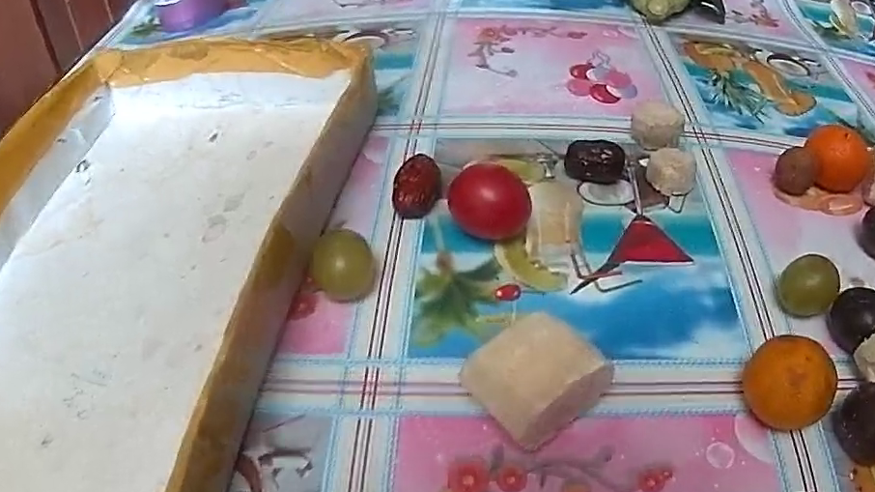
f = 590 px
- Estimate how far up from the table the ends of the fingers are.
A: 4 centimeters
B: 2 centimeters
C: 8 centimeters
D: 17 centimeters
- A
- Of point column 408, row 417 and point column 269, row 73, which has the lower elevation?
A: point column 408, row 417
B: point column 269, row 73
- A
